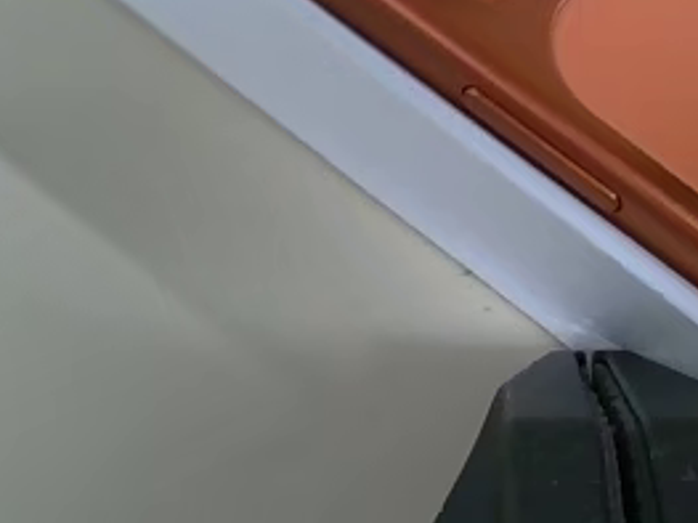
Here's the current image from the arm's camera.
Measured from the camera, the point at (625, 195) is 3 in away.
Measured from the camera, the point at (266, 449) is 4 in away.
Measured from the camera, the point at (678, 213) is 3 in away.
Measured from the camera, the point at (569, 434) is 3 in away.
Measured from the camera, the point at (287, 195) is 4 in away.
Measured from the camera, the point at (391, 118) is 4 in away.
